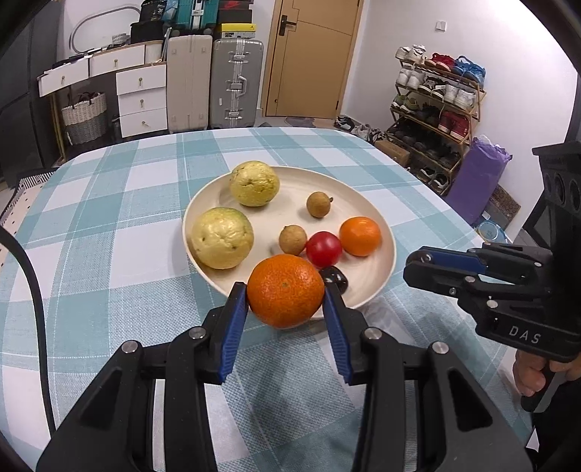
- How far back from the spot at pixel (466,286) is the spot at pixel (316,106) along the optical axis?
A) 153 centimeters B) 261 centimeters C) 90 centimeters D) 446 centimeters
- B
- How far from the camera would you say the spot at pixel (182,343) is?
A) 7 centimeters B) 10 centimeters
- A
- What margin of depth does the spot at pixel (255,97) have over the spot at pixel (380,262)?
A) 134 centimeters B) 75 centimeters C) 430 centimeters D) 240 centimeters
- A
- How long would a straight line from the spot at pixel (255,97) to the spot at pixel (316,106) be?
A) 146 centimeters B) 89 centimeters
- A
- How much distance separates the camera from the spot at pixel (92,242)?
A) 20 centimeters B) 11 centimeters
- A
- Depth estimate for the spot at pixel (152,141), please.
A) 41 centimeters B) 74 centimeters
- A
